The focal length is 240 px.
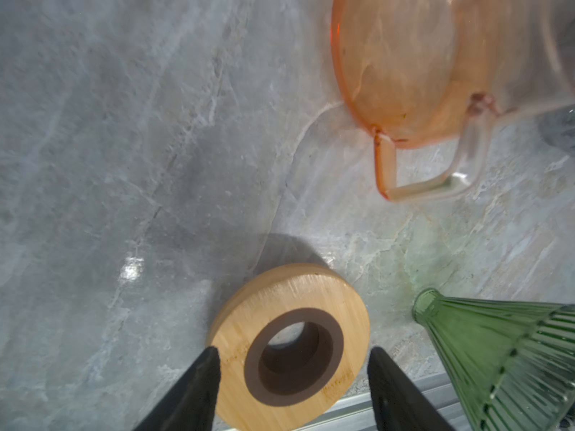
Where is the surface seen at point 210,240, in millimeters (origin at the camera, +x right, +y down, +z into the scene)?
(-42, 13, 133)

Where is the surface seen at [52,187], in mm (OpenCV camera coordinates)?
(-101, -11, 108)

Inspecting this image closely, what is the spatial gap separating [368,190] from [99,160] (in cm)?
14.4

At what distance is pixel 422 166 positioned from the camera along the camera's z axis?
166 mm

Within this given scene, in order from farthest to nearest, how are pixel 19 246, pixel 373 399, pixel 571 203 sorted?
pixel 571 203
pixel 19 246
pixel 373 399

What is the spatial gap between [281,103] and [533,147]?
0.22m

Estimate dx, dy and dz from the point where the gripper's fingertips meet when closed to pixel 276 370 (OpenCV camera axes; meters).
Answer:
(-0.010, 0.035, 0.052)

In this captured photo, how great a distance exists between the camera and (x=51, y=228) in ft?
0.36

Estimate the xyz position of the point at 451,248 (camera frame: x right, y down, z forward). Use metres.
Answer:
(0.136, 0.025, 0.194)

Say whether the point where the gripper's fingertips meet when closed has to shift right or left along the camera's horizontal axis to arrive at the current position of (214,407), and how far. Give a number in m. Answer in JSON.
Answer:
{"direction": "left", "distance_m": 0.029}

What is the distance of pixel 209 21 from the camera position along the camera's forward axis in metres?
0.11

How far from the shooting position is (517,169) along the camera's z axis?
198 mm

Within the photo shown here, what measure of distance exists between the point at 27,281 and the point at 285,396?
13.8 centimetres

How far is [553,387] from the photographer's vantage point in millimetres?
102

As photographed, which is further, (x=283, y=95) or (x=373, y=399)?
(x=283, y=95)

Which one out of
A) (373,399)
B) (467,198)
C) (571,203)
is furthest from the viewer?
(571,203)

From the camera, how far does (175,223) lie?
0.413 feet

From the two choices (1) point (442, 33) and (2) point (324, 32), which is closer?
(2) point (324, 32)

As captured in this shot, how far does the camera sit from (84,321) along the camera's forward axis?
0.12 meters

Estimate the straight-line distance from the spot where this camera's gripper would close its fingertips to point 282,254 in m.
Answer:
0.06

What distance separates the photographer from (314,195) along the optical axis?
146 millimetres

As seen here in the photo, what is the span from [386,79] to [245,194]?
4.11 inches

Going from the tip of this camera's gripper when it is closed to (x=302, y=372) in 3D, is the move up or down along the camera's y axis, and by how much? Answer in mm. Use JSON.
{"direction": "down", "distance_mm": 38}

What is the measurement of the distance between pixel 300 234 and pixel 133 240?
88 mm

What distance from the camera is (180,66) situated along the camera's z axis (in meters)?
0.11

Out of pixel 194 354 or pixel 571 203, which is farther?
pixel 571 203

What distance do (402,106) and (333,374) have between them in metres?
0.16
